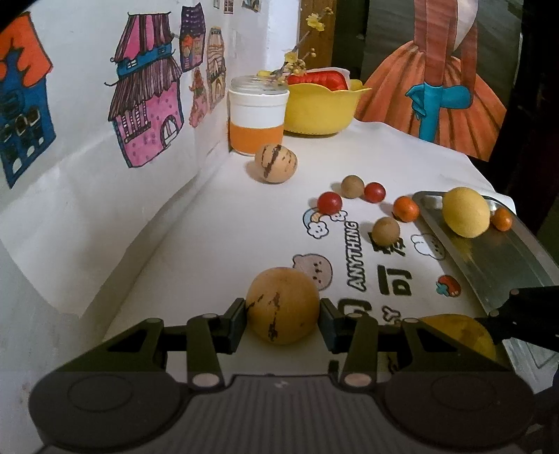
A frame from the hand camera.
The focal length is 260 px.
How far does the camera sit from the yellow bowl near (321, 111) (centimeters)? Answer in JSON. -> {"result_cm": 36.9}
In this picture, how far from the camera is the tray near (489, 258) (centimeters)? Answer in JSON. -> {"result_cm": 22.4}
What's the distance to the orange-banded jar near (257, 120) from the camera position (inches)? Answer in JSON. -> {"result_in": 12.4}
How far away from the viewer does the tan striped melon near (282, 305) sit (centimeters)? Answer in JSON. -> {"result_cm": 13.6}
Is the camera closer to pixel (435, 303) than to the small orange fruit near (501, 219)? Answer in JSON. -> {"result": true}
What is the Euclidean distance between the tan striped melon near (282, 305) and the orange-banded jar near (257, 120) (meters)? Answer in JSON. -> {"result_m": 0.265}
